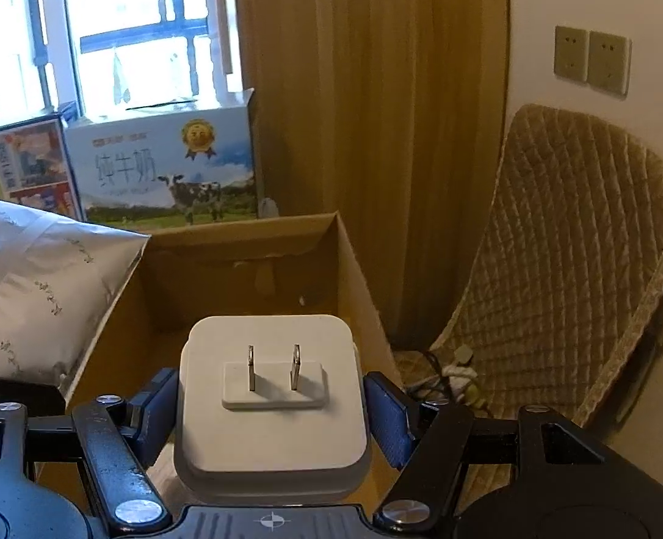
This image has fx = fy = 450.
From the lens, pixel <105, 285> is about 17.6 cm away.
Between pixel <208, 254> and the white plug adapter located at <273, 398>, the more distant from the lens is pixel <208, 254>.
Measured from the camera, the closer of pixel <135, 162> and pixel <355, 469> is pixel <355, 469>.
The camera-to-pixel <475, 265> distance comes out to 87.5 cm.
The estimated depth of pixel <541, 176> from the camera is 67.3 cm.
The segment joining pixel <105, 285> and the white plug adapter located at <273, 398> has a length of 10.3 cm.
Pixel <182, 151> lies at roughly 59.3 cm from the camera.
